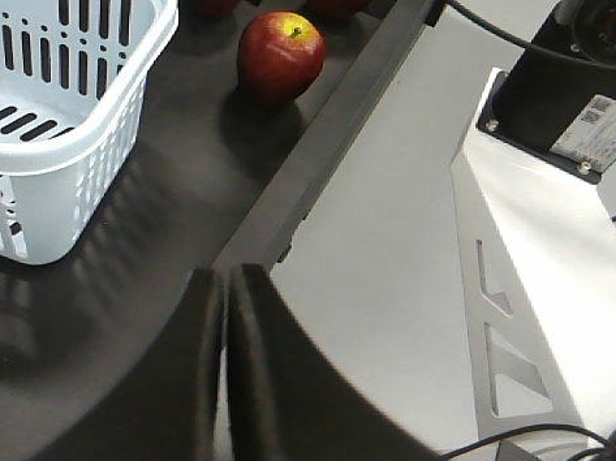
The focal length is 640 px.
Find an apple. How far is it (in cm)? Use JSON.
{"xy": [281, 50], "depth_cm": 53.4}
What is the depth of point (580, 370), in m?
0.432
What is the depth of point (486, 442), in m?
0.480
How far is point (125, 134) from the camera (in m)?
0.474
